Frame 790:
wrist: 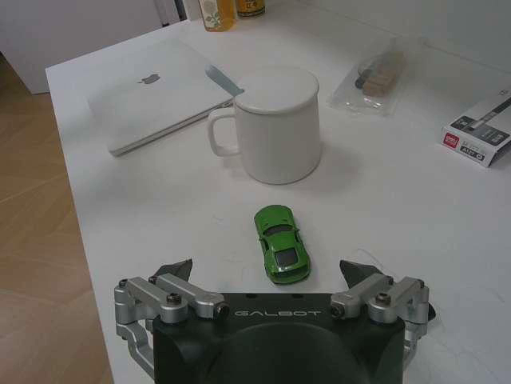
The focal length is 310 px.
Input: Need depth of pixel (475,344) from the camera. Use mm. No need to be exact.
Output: 218 millimetres
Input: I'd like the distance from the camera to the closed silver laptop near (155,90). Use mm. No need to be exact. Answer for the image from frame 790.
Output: 507 millimetres
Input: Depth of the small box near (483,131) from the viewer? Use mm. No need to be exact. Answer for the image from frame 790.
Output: 326 millimetres
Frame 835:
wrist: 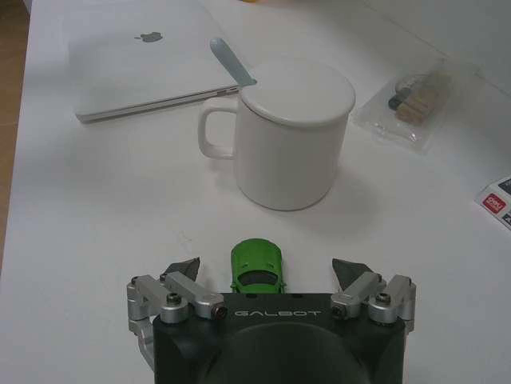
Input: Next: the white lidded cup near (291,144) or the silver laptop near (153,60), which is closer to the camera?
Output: the white lidded cup
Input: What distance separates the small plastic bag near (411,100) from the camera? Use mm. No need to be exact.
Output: 363 millimetres
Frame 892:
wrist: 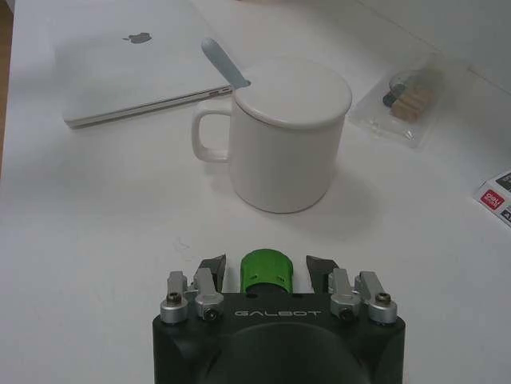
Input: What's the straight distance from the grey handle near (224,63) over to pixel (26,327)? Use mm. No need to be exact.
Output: 217 millimetres
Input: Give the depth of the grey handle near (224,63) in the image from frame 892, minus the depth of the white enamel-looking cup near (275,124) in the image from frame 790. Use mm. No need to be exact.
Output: -82 millimetres
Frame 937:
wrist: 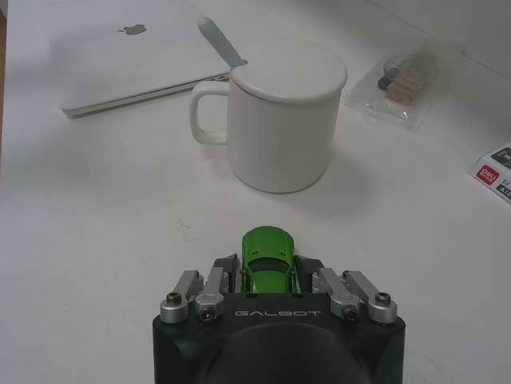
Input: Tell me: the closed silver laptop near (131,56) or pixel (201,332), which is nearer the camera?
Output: pixel (201,332)
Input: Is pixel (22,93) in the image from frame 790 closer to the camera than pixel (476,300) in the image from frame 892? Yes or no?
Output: no
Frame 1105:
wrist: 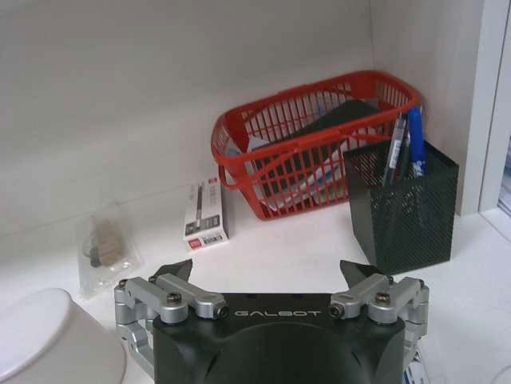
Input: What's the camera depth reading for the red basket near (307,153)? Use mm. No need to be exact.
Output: 358 millimetres
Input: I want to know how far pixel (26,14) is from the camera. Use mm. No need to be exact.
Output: 420 millimetres
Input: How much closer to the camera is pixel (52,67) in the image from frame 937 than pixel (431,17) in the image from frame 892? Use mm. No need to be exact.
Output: 68 millimetres
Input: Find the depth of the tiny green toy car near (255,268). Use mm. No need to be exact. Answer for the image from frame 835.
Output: 216 millimetres
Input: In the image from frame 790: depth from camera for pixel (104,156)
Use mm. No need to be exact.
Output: 426 millimetres
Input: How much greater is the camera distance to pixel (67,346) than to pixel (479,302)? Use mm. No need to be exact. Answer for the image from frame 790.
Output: 754 millimetres
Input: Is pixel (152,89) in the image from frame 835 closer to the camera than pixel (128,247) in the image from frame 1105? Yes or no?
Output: yes
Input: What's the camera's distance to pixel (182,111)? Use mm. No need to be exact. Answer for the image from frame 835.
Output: 355 millimetres
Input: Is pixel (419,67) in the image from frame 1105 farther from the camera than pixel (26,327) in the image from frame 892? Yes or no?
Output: yes
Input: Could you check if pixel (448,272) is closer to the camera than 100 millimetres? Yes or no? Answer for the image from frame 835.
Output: no
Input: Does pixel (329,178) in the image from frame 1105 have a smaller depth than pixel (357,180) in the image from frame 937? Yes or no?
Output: no
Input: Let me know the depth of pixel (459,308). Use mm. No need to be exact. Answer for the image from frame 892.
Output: 220 millimetres
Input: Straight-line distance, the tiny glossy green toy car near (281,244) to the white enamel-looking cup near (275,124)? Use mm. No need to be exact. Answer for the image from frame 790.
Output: 110 millimetres
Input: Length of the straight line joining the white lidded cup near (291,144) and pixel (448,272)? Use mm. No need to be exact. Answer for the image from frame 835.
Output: 159 millimetres
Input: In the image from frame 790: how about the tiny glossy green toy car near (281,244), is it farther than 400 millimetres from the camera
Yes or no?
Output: no
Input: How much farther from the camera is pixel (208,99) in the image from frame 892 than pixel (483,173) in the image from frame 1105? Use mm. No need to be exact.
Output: 57 millimetres
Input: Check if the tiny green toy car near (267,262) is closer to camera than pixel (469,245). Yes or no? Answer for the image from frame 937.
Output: yes
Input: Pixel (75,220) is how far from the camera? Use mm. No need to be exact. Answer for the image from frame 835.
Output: 257 millimetres
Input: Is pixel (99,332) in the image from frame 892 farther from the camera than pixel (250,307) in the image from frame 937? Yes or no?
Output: yes
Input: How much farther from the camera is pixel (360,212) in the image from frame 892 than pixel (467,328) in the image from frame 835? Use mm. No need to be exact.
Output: 57 millimetres
